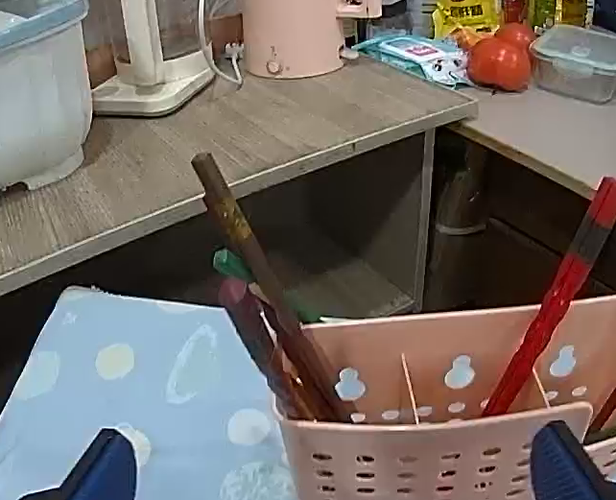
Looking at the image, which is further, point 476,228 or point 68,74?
point 476,228

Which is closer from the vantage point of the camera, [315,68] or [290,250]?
[315,68]

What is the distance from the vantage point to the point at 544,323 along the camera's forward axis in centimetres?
26.7

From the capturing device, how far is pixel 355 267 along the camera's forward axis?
100.5cm

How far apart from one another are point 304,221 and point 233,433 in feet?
2.42

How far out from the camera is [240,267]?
0.25 m

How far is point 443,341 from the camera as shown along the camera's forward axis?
0.29 metres

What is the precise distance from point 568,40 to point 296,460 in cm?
79.4

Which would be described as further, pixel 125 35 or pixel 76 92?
pixel 125 35

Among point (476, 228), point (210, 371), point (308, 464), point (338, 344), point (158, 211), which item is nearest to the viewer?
point (308, 464)

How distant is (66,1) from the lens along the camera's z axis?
1.686 ft

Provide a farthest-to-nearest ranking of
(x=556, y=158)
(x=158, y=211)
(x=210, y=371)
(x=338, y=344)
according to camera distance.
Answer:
(x=556, y=158), (x=158, y=211), (x=210, y=371), (x=338, y=344)

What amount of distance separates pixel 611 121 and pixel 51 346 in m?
0.73

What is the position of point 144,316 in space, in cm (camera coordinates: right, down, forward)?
(-13.8, 5.5, 48.4)

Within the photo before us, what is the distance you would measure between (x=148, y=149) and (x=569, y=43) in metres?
0.62

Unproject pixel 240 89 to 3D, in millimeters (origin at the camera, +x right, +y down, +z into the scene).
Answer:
(-91, -215, 769)

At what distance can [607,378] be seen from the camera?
0.975ft

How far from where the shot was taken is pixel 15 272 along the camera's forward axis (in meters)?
0.47

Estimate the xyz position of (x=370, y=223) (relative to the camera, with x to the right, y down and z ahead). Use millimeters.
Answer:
(101, -44, 952)

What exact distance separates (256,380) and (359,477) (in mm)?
185

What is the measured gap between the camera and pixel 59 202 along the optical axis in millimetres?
562

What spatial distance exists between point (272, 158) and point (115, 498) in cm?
52.8

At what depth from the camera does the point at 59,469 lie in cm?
36.9
